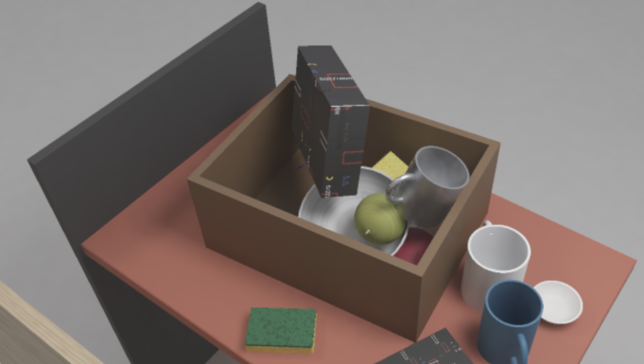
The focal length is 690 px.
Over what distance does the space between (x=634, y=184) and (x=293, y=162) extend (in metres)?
1.279

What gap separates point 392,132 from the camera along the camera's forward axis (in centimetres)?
118.9

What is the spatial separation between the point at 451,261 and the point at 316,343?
0.246 metres

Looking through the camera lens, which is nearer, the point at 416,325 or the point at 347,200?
the point at 416,325

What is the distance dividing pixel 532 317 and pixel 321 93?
17.72 inches

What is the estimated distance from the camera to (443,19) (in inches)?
109.63

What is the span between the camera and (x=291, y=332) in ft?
3.409

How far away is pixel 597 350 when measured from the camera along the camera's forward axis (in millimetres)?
1715

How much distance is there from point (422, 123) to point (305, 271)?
1.023ft

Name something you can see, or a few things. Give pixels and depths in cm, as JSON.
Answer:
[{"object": "box", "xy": [329, 120], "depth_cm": 97.9}, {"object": "mug", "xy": [423, 192], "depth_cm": 98.7}, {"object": "sponge", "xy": [281, 330], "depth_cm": 104.2}]

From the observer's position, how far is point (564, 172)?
2154mm

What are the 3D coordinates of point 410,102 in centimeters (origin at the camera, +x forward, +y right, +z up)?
(243.1, 31.4, 28.0)

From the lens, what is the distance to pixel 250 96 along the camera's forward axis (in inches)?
56.48

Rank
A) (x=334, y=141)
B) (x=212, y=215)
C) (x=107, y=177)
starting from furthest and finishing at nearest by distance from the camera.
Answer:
1. (x=107, y=177)
2. (x=212, y=215)
3. (x=334, y=141)

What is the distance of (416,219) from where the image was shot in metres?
1.021

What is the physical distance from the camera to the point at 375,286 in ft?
3.267

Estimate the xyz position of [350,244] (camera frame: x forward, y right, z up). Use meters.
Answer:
(0.966, 0.040, -0.088)

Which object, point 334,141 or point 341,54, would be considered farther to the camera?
point 341,54
